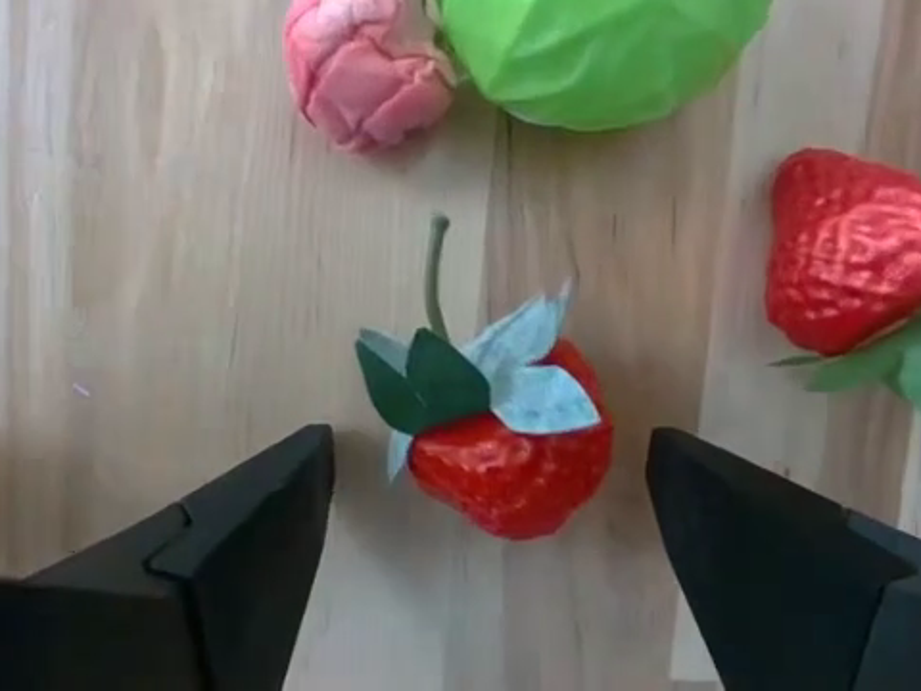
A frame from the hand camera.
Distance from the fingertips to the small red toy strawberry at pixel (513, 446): 2.8 cm.
